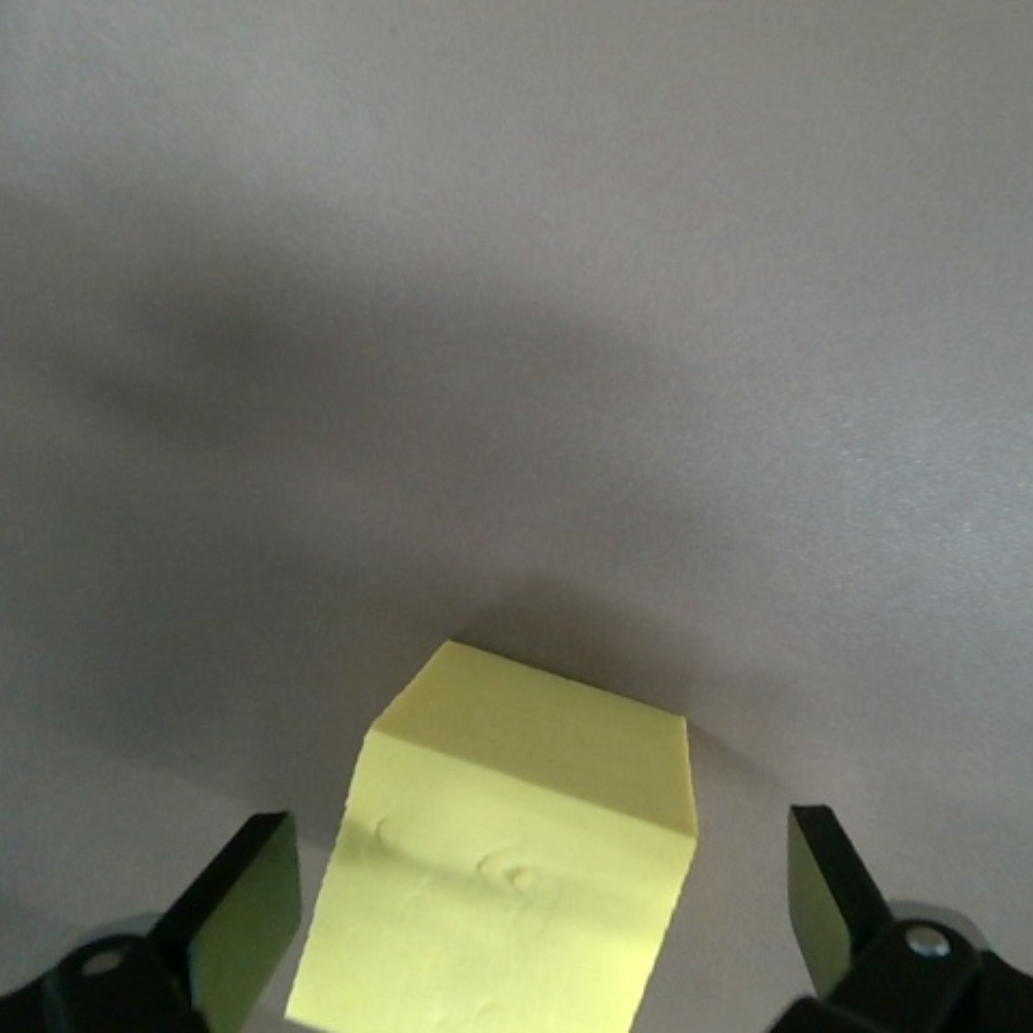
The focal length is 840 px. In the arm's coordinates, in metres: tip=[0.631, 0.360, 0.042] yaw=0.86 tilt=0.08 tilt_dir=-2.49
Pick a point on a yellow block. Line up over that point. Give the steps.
Yellow block: pixel (515, 848)
Spot straight below the gripper: (544, 822)
Gap right in the image ~ -0.003 m
Gap up in the image ~ 0.004 m
Image right, in the arm's axes = (cos(yaw), sin(yaw)) = (cos(0.86), sin(0.86)) = (0.652, 0.758)
Image up, in the arm's axes = (-sin(yaw), cos(yaw)) = (-0.758, 0.652)
Move = gap right * image right + gap up * image up = -0.003 * (0.652, 0.758) + 0.004 * (-0.758, 0.652) = (-0.005, 0.000) m
New position = tip + move = (0.631, 0.360) + (-0.005, 0.000) = (0.626, 0.360) m
Distance to move = sqrt((-0.005)**2 + 0.000**2) = 0.005 m
Lined up before the move (within 0.02 m)? 0.005 < 0.02, so yes
